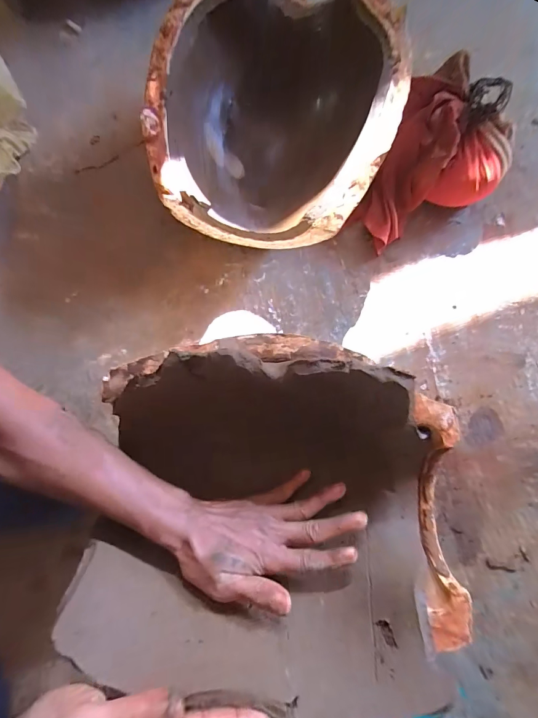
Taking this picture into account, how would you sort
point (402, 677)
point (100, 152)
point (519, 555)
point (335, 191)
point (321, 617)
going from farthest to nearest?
point (100, 152) > point (519, 555) > point (335, 191) > point (321, 617) > point (402, 677)

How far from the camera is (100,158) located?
523mm

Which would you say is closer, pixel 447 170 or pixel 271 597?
pixel 271 597

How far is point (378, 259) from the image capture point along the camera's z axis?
1.663 ft

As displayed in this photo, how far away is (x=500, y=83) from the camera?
424 mm

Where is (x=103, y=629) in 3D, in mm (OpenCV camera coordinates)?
(-131, 215, 277)

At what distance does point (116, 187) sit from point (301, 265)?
0.31m

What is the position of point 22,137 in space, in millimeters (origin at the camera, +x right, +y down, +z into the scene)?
(-362, -325, 512)

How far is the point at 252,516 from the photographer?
36.1 centimetres

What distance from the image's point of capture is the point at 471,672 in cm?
41.6

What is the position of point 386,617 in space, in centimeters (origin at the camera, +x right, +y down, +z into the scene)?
(9.7, 21.3, 28.8)

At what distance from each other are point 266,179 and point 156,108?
215mm

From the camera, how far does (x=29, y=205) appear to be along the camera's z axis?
52.5cm

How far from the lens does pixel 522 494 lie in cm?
45.1

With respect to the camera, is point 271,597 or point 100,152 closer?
point 271,597

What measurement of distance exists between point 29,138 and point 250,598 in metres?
0.67

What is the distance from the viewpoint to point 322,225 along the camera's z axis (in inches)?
15.37

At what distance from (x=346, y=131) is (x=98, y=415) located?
53.8 cm

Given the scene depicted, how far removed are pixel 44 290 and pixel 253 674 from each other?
1.722ft

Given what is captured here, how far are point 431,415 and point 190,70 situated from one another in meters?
0.49

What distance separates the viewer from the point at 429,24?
1.923ft

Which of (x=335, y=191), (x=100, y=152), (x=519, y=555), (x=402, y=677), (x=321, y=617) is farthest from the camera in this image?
(x=100, y=152)
